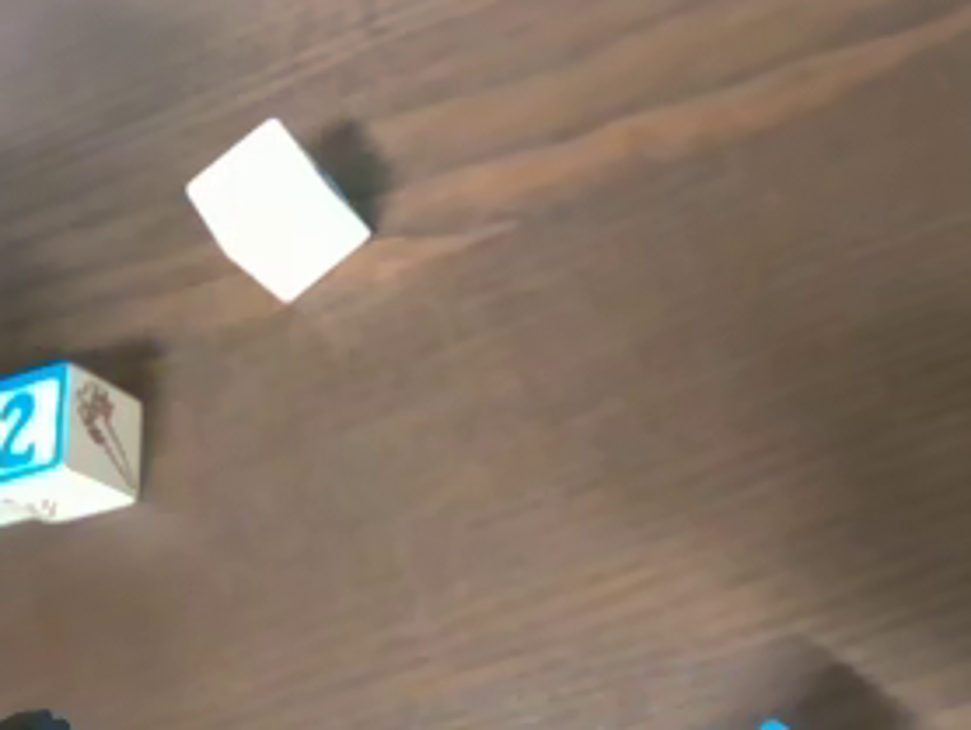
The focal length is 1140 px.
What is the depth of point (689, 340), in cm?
27.4
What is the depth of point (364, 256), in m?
0.310
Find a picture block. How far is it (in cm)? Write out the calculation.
Position in the image: (50, 417)
Edges: (55, 365), (55, 518)
Size in pixels = 518 - 365 = 153 px
Physical size ≈ 4.1 cm
Depth = focal length * physical size / size in pixels = 1140 * 4.1 / 153 = 30.5 cm
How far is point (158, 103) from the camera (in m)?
0.355
